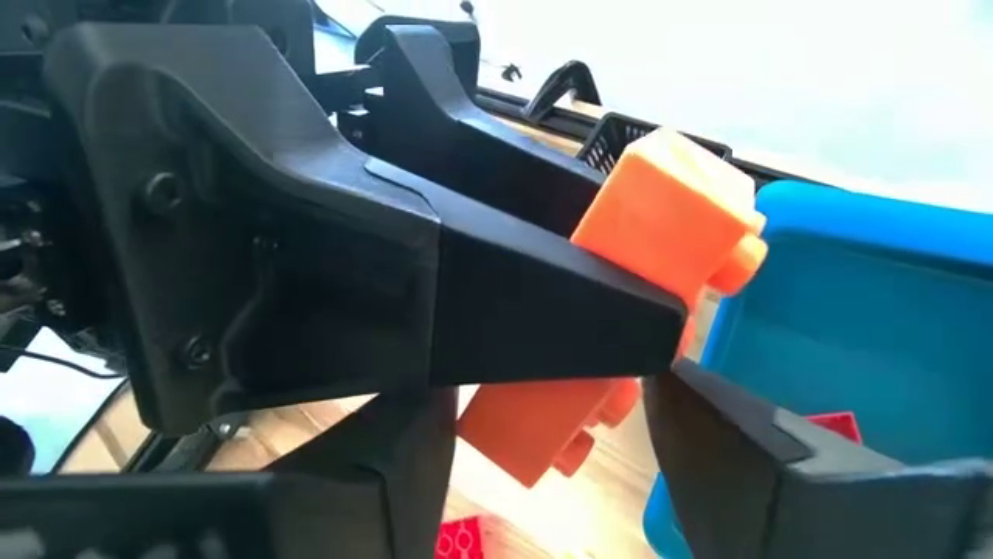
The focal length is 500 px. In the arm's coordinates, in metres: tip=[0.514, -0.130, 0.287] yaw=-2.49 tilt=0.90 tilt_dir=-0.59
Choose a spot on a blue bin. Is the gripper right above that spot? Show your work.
Blue bin: pixel (854, 328)
Spot straight below the gripper: (554, 366)
Gap right in the picture ≈ 0.132 m
Gap up in the picture ≈ 0.098 m
Picture right, in the arm's axes = (cos(yaw), sin(yaw)) = (cos(-2.49), sin(-2.49)) = (-0.795, -0.606)
Picture up, in the arm's axes = (-sin(yaw), cos(yaw)) = (0.606, -0.795)
Move = gap right × picture right + gap up × picture up = 0.132 × (-0.795, -0.606) + 0.098 × (0.606, -0.795) = (-0.046, -0.158) m
Goal = tip + move = (0.514, -0.130) + (-0.046, -0.158) = (0.468, -0.288) m
Distance to move = √((-0.046)² + (-0.158)²) = 0.165 m
Lined up (within 0.02 m)? 0.165 ≥ 0.02, so no
